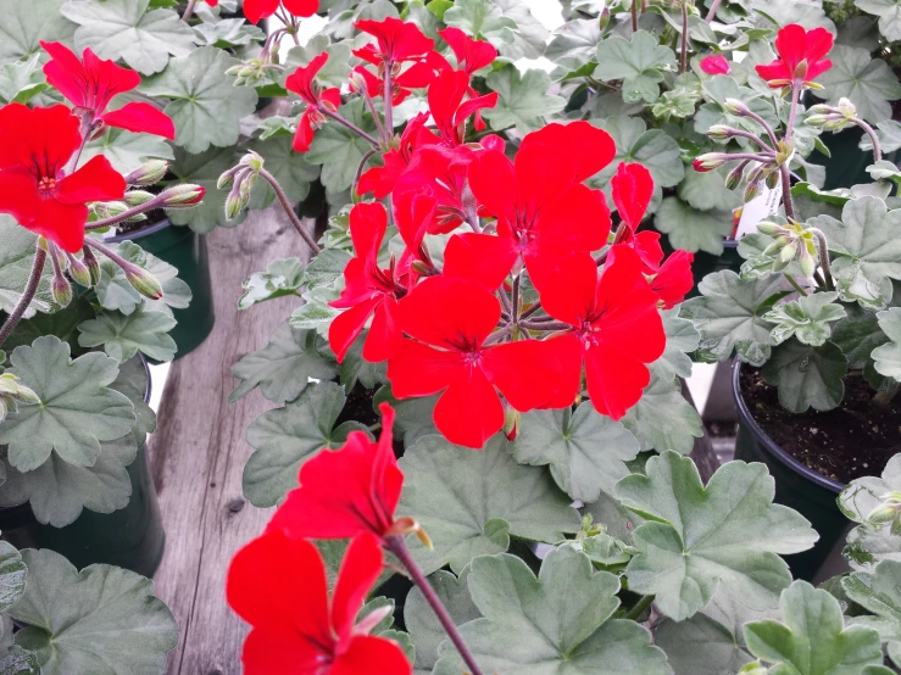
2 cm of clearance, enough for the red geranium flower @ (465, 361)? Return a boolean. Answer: False
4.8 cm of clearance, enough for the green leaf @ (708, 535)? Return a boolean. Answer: False
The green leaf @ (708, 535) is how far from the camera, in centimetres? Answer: 47.3 cm.
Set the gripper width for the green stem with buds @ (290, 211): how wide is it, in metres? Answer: 0.004 m.
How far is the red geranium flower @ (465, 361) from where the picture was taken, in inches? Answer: 17.1 in.
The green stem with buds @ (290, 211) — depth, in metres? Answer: 0.643 m.
